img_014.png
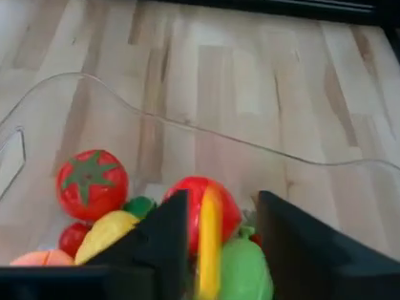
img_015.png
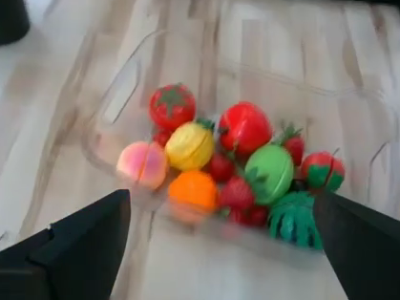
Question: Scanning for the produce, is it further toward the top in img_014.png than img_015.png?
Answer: no

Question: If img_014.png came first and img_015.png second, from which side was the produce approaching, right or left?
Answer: left

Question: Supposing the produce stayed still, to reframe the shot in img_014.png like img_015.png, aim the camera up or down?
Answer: down

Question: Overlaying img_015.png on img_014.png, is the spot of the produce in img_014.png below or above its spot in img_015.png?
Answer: below

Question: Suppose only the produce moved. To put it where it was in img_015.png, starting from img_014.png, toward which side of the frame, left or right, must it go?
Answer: right

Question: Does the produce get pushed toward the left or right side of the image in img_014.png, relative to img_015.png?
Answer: left

